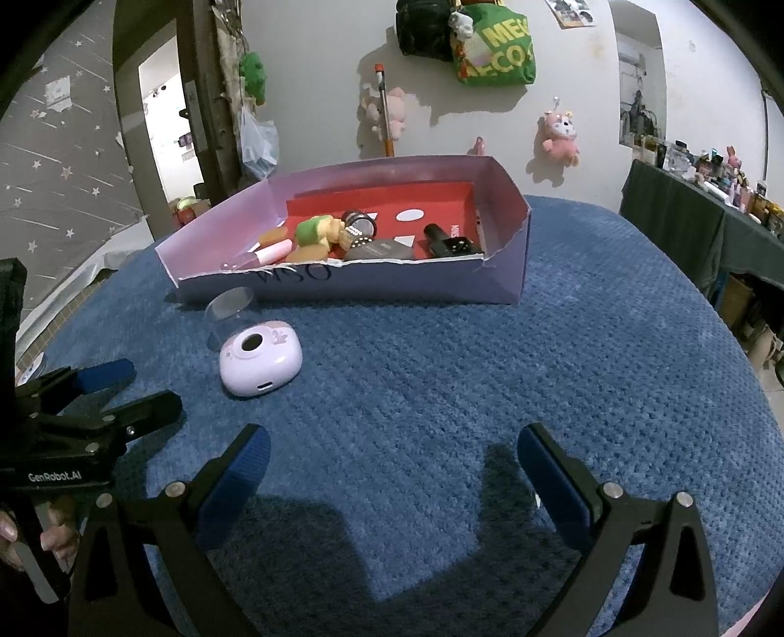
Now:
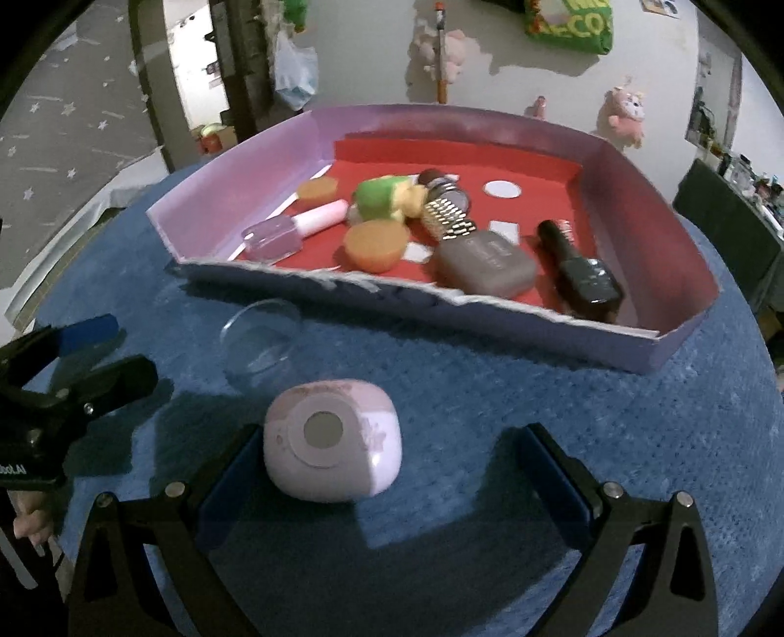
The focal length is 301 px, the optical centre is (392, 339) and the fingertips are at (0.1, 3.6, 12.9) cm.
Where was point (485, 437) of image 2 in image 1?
[367, 349]
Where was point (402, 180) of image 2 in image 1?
[325, 217]
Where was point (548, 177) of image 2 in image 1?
[449, 199]
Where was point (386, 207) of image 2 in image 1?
[315, 236]
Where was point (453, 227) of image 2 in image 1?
[356, 241]
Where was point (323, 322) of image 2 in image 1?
[273, 308]
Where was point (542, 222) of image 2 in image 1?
[426, 226]
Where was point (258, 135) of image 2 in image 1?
[228, 199]
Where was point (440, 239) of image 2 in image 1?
[348, 250]
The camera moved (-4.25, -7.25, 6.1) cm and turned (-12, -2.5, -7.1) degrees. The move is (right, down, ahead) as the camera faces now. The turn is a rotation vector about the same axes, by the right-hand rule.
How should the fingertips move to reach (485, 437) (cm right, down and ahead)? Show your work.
Same point in image 1: (367, 349)
Lens distortion: small
Without the rotation = (367, 349) rotated by (12, 2.5, 7.1) degrees = (383, 283)
Shift in y = 283 - 437 = -154 px
Pixels from centre = 283 - 339 = -56 px
Depth = (focal length * move down - pixels from centre * move ahead) / shift = (301 * (-7.25) - (-56) * 6.1) / (-154) = (-2182.25 - (-341.6)) / (-154) = -1840.65 / (-154) = 12.0 cm
Right of the camera ≈ 4.0 cm
Down from the camera ≈ 4.1 cm
From the fingertips = (right, down, depth) - fingertips = (4.0, 4.1, 12.0) - (0.1, 3.6, 12.9) = (3.9, 0.5, -0.9) cm
Between the fingers? maybe
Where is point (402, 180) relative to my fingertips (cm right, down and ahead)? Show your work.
Same point in image 1: (325, 217)
Lens distortion: too large to triangulate
Depth ≈ 17.8 cm
Right of the camera ≈ 0.6 cm
Down from the camera ≈ -10.5 cm
From the fingertips = (right, down, depth) - fingertips = (0.6, -10.5, 17.8) - (0.1, 3.6, 12.9) = (0.5, -14.1, 4.9) cm
Between the fingers? no
